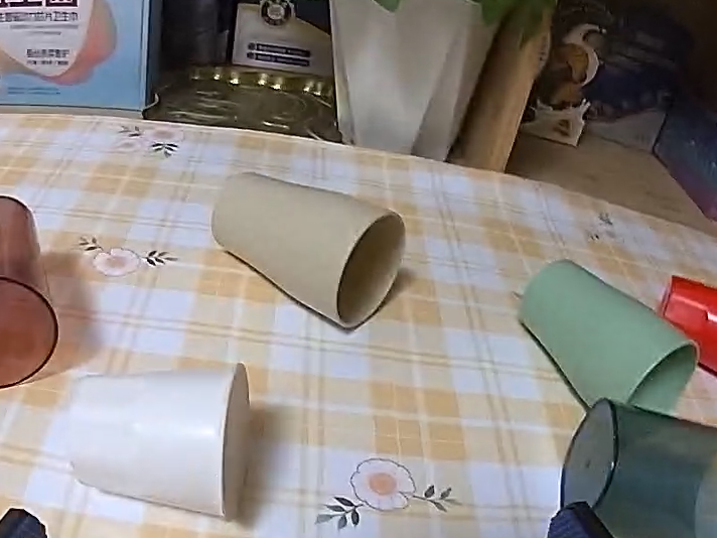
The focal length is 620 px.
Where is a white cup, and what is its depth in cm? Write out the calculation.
Location: (160, 437)
Opposite edges: (160, 373), (160, 504)
Apparent span = 504 − 373 = 131 px
Physical span ≈ 5.2 cm
Depth = focal length × physical span / apparent span = 620 × 5.2 / 131 = 24.6 cm
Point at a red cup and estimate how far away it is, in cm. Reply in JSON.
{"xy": [709, 314], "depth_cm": 36.5}
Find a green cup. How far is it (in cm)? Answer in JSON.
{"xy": [602, 338], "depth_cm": 31.5}
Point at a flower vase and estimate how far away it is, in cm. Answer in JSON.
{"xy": [407, 69], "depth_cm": 51.3}
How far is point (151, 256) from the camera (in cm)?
39.4
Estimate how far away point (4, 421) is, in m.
0.279
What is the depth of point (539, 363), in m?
0.369
